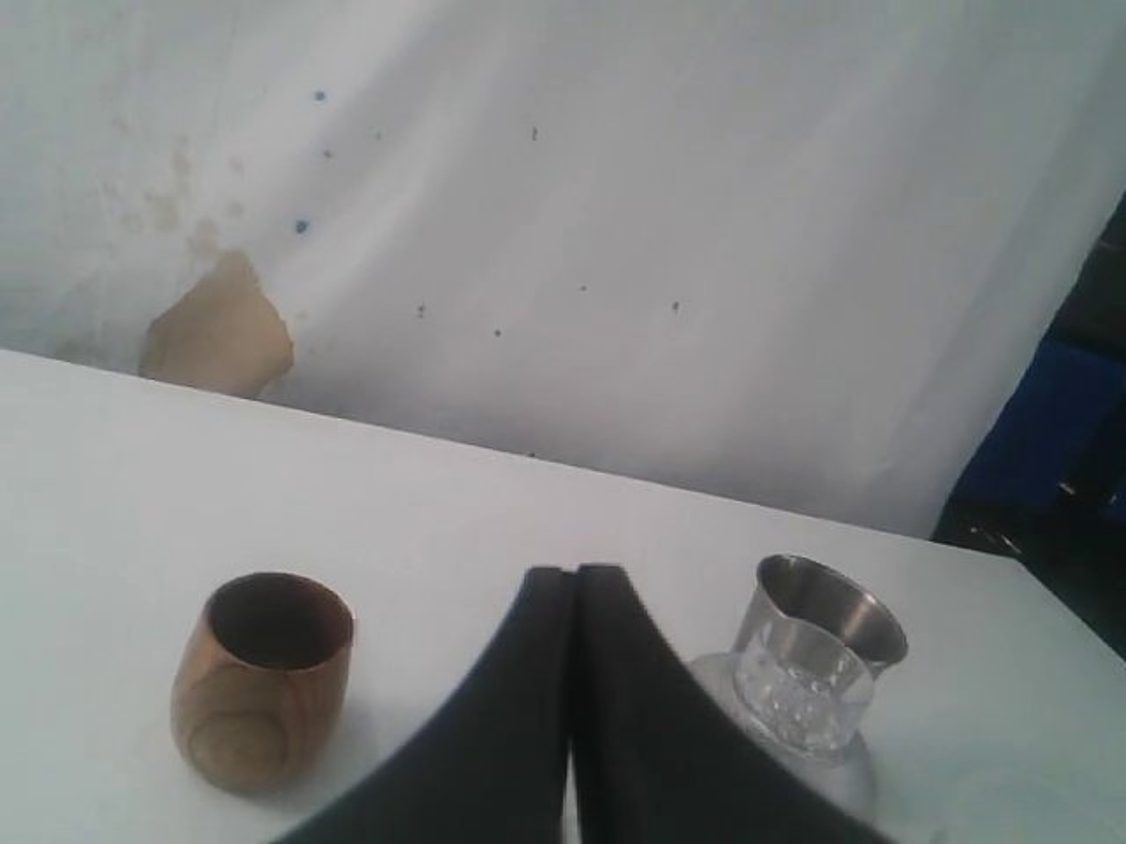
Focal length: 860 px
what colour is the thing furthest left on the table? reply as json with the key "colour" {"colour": "brown"}
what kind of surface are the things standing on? they're on a plain white tabletop.
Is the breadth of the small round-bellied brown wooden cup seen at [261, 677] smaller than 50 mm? no
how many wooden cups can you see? just one
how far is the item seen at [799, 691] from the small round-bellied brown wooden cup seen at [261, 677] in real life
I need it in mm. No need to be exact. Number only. 268
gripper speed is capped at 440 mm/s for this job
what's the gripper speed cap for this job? 440 mm/s
